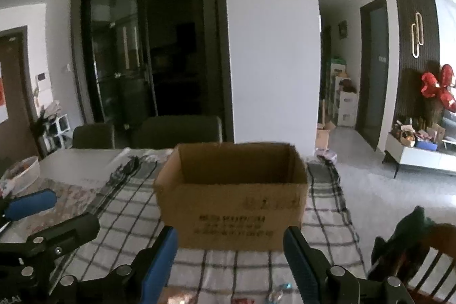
Tell me the distance from the viewpoint to the object @ <231, 200>. Answer in millimeters. Roughly is fine. 294 millimeters
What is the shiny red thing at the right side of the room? It looks like a red balloon decoration.
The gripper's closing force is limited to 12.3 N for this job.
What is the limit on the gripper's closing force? 12.3 N
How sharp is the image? It is rather soft and slightly blurry.
What's the depth of the object @ <273, 299> in this frame (millimeters)? Roughly is fine. 270 millimeters
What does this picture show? An open cardboard box sits on a checked cloth on a table in a home, with robot gripper parts in the foreground.
How wide does the object @ <231, 200> measure (millimeters)? Roughly is fine. 222 millimeters
